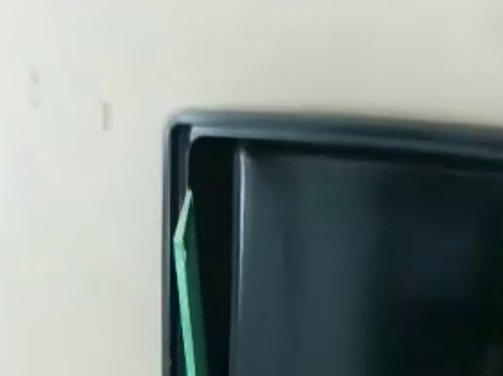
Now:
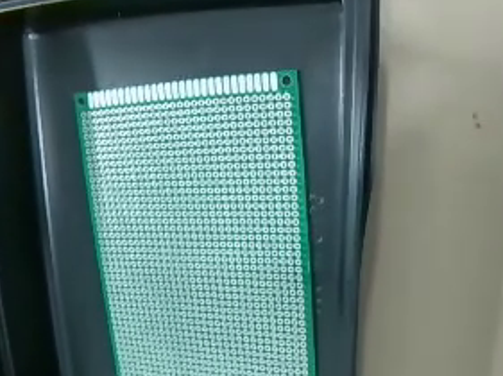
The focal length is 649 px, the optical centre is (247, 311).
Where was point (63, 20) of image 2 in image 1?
[274, 148]
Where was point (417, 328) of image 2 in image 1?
out of view
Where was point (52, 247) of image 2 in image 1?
[237, 350]
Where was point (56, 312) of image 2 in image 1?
out of view
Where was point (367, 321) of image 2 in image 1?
out of view
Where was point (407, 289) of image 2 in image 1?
out of view
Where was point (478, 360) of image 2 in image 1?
out of view
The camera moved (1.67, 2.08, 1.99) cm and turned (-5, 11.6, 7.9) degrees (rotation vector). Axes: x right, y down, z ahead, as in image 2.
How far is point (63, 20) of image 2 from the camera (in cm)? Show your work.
Same point in image 1: (274, 148)
Lens distortion: too large to triangulate
Estimated depth: about 19.5 cm
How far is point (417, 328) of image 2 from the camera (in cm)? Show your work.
Same point in image 1: out of view, so can't triangulate
Estimated depth: about 19.2 cm
